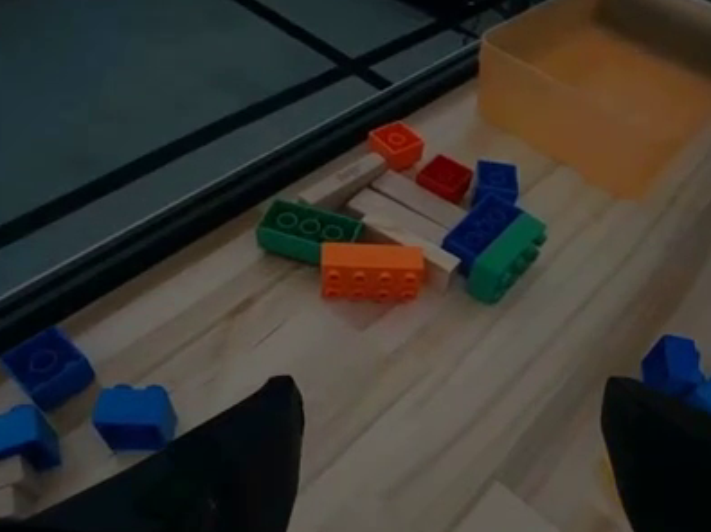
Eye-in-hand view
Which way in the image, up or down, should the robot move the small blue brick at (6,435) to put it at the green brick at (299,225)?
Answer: up
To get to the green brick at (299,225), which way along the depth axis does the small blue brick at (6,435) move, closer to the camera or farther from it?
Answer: farther
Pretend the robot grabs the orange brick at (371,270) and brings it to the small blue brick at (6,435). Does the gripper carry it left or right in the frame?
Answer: left
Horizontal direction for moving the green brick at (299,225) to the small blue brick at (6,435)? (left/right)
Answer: left
